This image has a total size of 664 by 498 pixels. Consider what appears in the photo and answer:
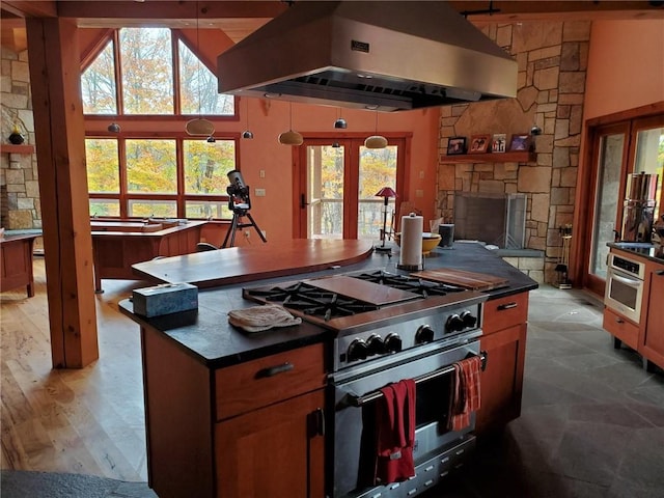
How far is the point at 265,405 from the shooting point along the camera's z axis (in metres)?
1.56

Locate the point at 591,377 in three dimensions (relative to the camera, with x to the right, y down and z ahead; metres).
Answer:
(1.84, 0.91, 3.42)

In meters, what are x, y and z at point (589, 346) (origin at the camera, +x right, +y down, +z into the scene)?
(2.15, 0.81, 4.03)

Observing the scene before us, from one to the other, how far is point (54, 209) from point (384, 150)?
5.43 m

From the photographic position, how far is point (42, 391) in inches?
123

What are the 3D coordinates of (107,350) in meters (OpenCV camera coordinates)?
(-1.79, 0.81, 3.84)

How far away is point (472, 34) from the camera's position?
1.99 metres

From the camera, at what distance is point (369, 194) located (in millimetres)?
7875

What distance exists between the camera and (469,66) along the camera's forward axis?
1925 millimetres

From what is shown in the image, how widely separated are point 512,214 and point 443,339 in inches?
198

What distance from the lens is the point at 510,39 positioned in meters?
6.33

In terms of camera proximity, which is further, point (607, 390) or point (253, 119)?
point (253, 119)

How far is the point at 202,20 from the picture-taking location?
10.6 feet

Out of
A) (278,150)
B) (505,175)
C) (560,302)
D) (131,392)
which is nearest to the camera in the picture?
(131,392)

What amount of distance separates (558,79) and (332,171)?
11.6 ft

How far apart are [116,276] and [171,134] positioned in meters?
3.46

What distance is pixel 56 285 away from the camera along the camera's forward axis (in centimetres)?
341

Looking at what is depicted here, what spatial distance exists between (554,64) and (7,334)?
6596 mm

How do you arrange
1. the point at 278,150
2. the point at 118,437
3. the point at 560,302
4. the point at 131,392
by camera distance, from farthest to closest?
the point at 278,150, the point at 560,302, the point at 131,392, the point at 118,437

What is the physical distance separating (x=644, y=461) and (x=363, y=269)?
1714mm

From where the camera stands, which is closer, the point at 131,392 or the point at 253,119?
the point at 131,392

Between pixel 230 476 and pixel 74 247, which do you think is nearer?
pixel 230 476

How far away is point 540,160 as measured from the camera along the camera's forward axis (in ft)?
20.4
